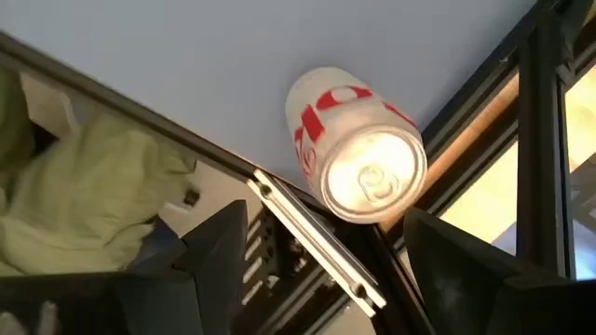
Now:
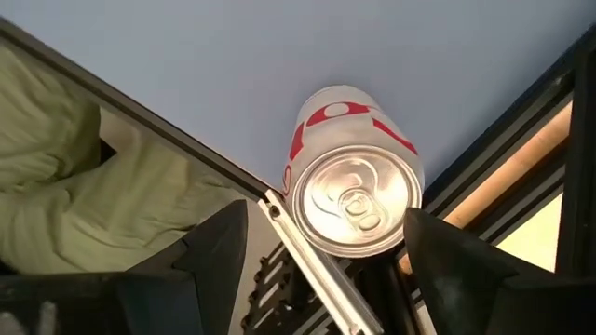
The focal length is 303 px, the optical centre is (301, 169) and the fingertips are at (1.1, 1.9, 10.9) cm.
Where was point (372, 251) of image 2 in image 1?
[382, 216]
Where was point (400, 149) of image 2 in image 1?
[408, 127]
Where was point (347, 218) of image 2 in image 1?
[364, 189]
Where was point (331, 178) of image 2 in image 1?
[353, 156]
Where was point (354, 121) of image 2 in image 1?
[367, 105]
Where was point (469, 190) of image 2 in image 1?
[439, 154]
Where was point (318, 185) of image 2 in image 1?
[341, 163]
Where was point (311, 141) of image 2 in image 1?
[333, 126]
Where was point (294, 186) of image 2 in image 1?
[322, 166]
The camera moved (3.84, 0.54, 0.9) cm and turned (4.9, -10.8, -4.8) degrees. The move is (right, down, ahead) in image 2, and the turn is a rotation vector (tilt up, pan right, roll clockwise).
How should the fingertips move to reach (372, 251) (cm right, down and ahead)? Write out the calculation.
In image 1: (382, 216)
Lens distortion: small
Without the rotation = (382, 216) rotated by (-4.9, 10.8, 4.8) degrees = (444, 257)
Shift in x = 444 - 372 = 72 px
Pixels from centre = 444 - 301 = 143 px
Depth = (focal length × move right - pixels from centre × move ahead) / shift = (303 × 3.84 - 143 × 0.9) / 72 = (1163.52 - 128.7) / 72 = 1034.82 / 72 = 14.4 cm
Right of the camera = (x - centre x) × depth / focal length = (372 - 301) × 14.4 / 303 = 3.4 cm
Down from the camera = (y - centre y) × depth / focal length = (251 - 169) × 14.4 / 303 = 3.9 cm
Offset = (right, down, depth) - fingertips = (3.4, 3.9, 14.4) - (1.1, 1.9, 10.9) = (2.3, 2.0, 3.5) cm
If I closed now, would that point be between the fingertips? no
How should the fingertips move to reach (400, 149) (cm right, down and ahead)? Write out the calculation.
In image 1: (408, 127)
Lens distortion: small
Without the rotation = (408, 127) rotated by (-4.9, 10.8, 4.8) degrees = (479, 163)
Shift in x = 479 - 400 = 79 px
Pixels from centre = 479 - 301 = 178 px
Depth = (focal length × move right - pixels from centre × move ahead) / shift = (303 × 3.84 - 178 × 0.9) / 79 = (1163.52 - 160.2) / 79 = 1003.32 / 79 = 12.7 cm
Right of the camera = (x - centre x) × depth / focal length = (400 - 301) × 12.7 / 303 = 4.1 cm
Down from the camera = (y - centre y) × depth / focal length = (149 - 169) × 12.7 / 303 = -0.8 cm
Offset = (right, down, depth) - fingertips = (4.1, -0.8, 12.7) - (1.1, 1.9, 10.9) = (3.0, -2.7, 1.8) cm
If I closed now, would that point be between the fingertips? no
